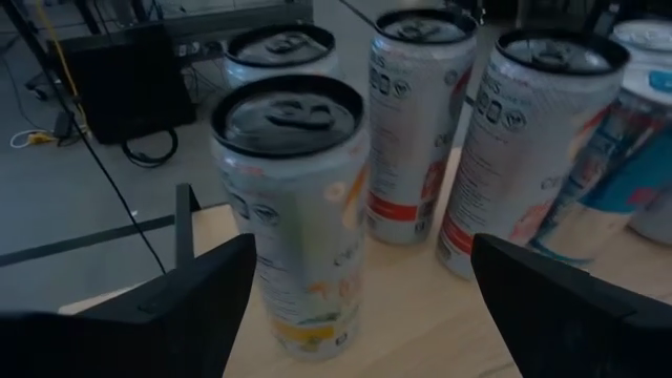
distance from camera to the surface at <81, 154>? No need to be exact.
approximately 201 centimetres
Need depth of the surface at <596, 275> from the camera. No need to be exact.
approximately 24 centimetres
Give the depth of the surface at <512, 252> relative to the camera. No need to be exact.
approximately 9 centimetres
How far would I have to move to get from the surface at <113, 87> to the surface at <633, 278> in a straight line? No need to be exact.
approximately 224 centimetres
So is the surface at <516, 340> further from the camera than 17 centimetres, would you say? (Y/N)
N
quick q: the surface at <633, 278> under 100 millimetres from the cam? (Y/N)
N
